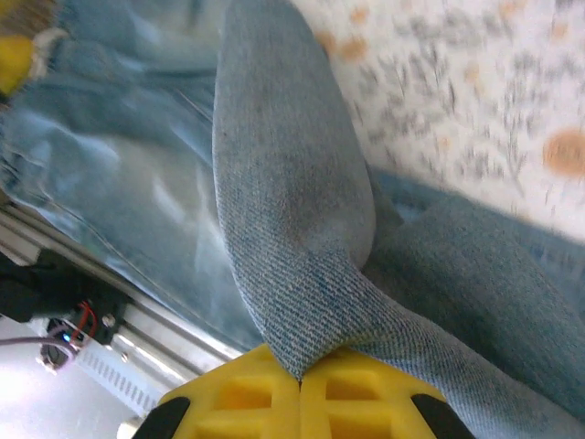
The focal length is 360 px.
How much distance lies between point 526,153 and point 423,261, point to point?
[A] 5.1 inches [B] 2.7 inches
A
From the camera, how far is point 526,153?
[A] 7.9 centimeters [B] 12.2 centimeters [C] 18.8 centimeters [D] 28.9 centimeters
D
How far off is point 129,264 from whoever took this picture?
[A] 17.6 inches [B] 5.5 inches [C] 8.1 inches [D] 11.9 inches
A
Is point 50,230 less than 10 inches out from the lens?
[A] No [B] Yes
A
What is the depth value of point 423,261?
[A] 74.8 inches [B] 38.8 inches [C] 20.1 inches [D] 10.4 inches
D
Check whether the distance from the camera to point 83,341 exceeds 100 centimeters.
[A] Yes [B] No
B
